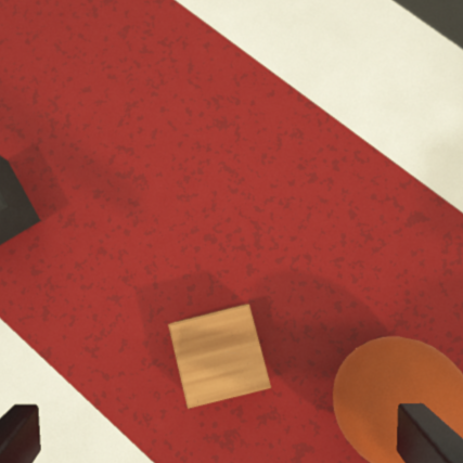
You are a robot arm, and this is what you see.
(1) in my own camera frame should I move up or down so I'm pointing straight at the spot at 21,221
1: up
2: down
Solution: 1
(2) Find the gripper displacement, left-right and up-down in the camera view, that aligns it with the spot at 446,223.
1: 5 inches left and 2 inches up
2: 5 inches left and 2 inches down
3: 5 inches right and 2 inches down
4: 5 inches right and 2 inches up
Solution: 4
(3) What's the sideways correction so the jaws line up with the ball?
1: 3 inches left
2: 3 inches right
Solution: 2
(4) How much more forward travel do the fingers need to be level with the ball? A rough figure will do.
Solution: 2 inches
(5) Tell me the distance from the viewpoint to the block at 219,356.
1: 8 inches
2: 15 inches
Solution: 1
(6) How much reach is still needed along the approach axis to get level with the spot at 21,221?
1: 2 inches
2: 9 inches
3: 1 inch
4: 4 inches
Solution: 4
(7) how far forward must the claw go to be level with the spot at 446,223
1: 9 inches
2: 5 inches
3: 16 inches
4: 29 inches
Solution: 2
